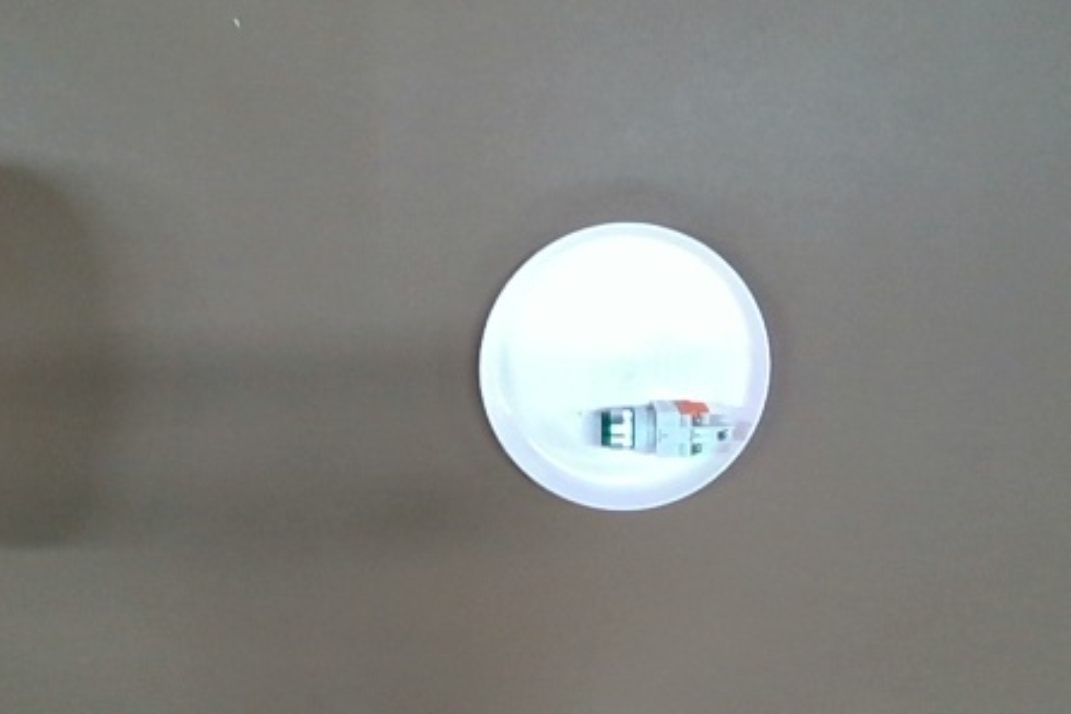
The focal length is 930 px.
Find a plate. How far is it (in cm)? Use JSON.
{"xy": [626, 315], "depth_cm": 59.6}
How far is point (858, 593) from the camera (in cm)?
63.5
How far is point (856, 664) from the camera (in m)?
0.646
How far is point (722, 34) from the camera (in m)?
0.566
